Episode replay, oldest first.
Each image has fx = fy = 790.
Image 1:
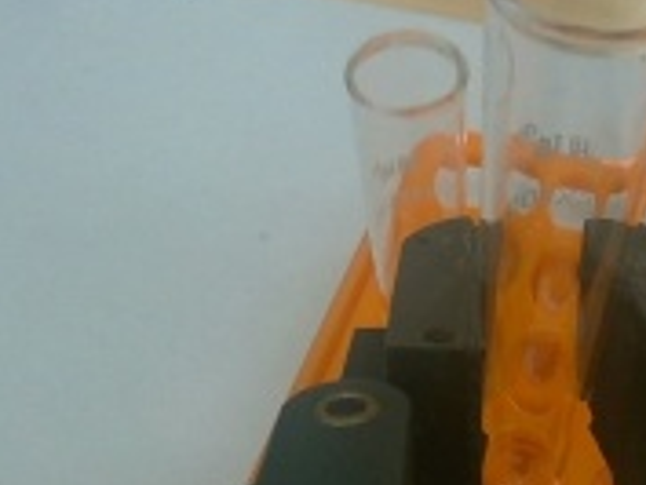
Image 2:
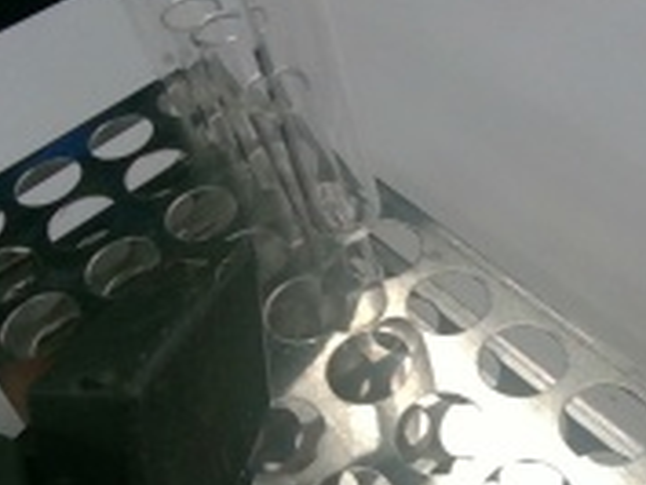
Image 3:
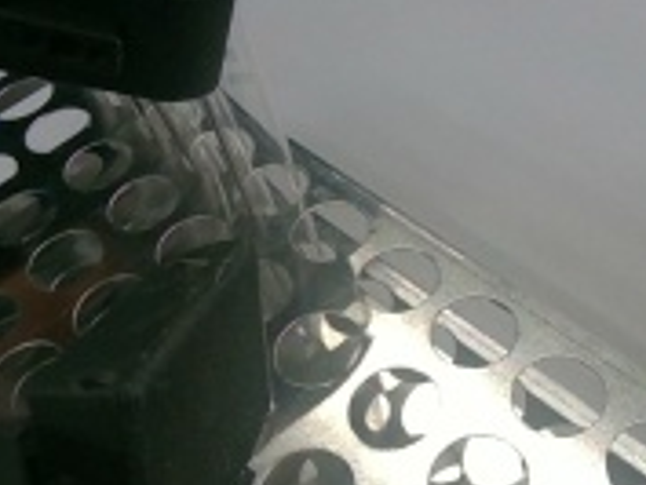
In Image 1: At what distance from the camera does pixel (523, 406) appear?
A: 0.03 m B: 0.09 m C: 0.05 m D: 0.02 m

B: 0.09 m

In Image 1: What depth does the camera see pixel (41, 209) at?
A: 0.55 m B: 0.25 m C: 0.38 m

B: 0.25 m

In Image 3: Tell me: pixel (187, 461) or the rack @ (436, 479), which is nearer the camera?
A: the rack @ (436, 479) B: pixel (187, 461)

B: pixel (187, 461)

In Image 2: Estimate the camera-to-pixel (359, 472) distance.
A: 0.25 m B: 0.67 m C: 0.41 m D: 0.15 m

D: 0.15 m

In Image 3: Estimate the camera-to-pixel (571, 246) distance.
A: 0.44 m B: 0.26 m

B: 0.26 m

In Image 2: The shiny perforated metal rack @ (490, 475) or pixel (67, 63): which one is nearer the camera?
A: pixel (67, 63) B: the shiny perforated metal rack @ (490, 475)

B: the shiny perforated metal rack @ (490, 475)

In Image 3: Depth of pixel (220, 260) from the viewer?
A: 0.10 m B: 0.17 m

A: 0.10 m

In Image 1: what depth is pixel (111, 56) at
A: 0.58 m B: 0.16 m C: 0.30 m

C: 0.30 m

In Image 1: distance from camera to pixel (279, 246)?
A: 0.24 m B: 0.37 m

A: 0.24 m

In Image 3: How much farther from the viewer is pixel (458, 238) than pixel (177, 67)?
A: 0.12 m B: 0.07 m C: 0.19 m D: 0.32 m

A: 0.12 m

